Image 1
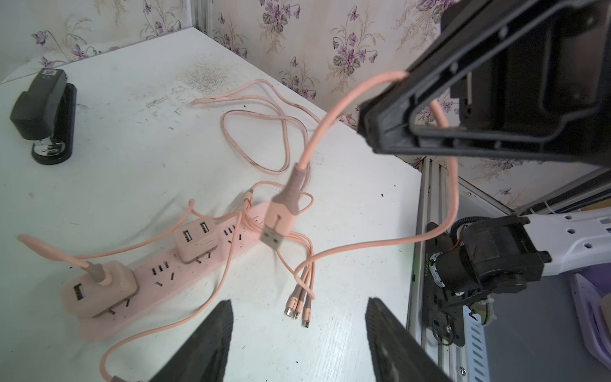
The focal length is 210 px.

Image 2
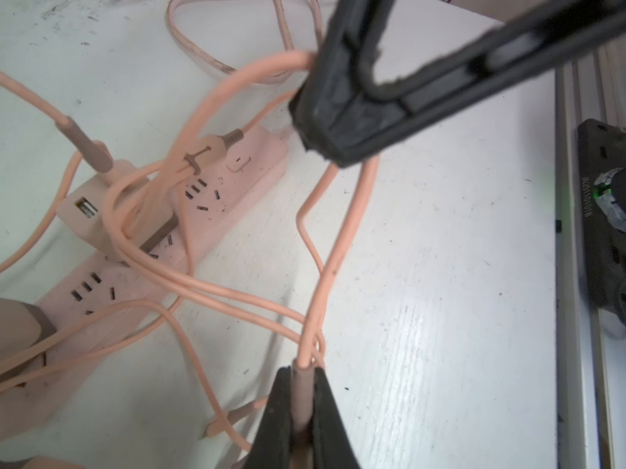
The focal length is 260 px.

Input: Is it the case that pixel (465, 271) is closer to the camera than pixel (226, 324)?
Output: No
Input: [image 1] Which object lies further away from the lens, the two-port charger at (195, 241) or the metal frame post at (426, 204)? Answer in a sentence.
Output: That would be the metal frame post.
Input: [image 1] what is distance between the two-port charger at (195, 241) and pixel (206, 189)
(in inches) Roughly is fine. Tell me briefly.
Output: ~5 inches
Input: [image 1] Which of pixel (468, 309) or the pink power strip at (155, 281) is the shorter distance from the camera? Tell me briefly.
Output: The pink power strip at (155, 281), I think.
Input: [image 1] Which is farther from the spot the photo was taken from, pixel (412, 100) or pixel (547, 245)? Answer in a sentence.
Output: Pixel (547, 245) is further.
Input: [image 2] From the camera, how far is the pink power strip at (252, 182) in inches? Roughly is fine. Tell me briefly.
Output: Roughly 8 inches.
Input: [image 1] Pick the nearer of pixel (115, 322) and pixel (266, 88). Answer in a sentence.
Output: Pretty sure it's pixel (115, 322).
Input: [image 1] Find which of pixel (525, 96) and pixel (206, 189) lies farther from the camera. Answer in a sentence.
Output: Pixel (206, 189) is farther.
